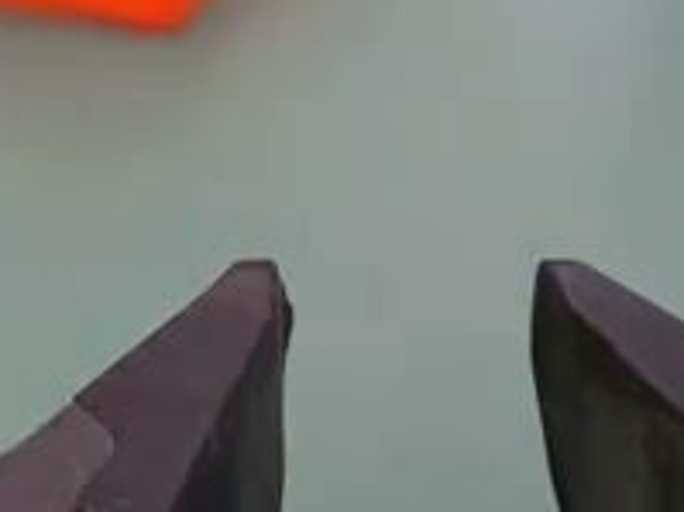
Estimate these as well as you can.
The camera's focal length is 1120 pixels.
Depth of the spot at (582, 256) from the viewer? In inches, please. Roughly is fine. 11 inches
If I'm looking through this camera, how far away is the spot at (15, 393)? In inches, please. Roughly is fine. 10 inches
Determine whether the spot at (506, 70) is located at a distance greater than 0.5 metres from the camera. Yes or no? no
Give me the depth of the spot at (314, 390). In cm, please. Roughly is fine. 26 centimetres
